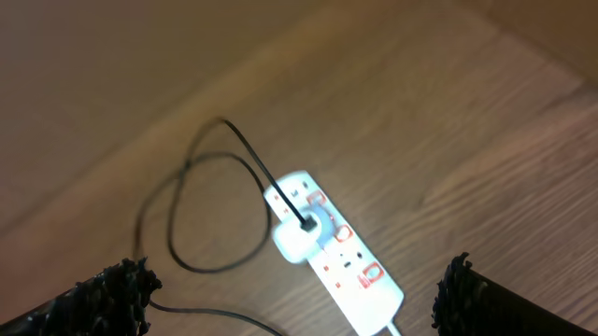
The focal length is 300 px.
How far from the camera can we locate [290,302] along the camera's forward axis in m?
0.370

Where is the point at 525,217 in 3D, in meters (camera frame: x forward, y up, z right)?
(0.340, -0.057, 0.260)

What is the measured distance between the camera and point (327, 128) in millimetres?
445

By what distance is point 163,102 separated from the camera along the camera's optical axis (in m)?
0.520

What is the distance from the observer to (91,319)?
6.9 centimetres

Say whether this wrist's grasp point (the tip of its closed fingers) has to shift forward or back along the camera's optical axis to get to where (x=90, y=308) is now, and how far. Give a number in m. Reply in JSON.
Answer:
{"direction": "back", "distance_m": 0.027}

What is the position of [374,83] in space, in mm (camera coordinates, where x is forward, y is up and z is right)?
(454, 125, 117)

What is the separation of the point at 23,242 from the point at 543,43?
858 millimetres

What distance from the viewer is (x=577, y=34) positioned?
39.8 centimetres

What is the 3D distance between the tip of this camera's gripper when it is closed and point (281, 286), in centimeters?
30.7

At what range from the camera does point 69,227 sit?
0.499 metres

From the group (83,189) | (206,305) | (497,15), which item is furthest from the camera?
(83,189)

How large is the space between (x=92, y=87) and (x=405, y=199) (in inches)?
18.36

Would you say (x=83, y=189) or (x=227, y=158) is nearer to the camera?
(x=227, y=158)

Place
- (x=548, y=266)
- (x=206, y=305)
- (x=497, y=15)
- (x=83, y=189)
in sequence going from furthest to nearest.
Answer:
(x=83, y=189) → (x=497, y=15) → (x=206, y=305) → (x=548, y=266)

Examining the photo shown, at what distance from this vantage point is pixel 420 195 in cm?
37.7

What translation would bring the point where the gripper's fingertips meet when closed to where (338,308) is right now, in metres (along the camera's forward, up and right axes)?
(0.259, -0.131, 0.050)

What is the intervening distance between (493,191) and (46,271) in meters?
0.659

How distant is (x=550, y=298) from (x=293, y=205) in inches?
11.26

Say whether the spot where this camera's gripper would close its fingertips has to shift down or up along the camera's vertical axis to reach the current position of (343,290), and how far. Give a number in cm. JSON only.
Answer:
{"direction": "down", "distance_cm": 10.3}

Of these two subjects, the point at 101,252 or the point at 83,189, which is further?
the point at 83,189

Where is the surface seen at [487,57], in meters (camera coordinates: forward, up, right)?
(0.425, 0.155, 0.270)

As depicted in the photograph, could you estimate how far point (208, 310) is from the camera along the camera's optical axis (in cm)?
39.1

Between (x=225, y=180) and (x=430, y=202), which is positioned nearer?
(x=430, y=202)

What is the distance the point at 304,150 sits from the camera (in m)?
0.441

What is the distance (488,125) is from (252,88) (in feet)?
1.153

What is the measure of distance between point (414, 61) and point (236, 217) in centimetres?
34.9
